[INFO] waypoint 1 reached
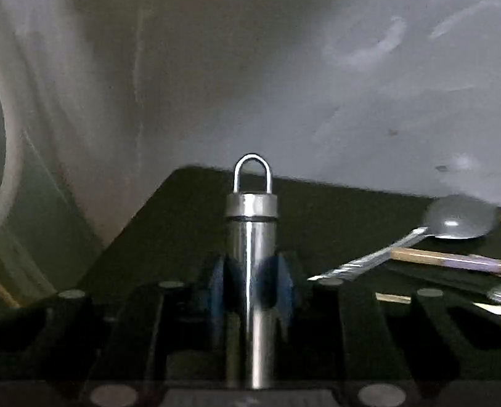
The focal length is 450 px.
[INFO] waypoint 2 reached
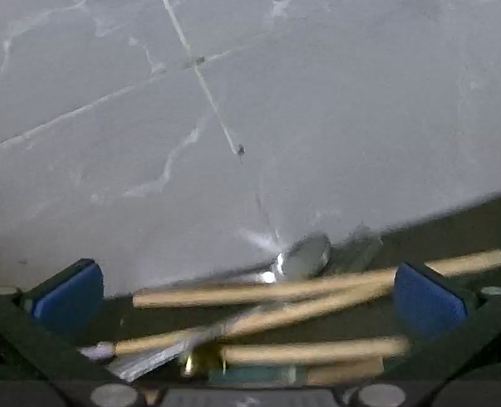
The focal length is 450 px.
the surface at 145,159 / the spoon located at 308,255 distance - 115 mm
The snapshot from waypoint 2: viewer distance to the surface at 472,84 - 220 mm
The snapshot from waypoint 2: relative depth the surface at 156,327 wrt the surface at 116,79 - 61 mm
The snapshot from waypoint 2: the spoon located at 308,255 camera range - 283 mm
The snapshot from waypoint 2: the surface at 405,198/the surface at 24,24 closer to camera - the surface at 24,24
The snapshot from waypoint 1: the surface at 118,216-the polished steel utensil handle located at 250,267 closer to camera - the polished steel utensil handle located at 250,267
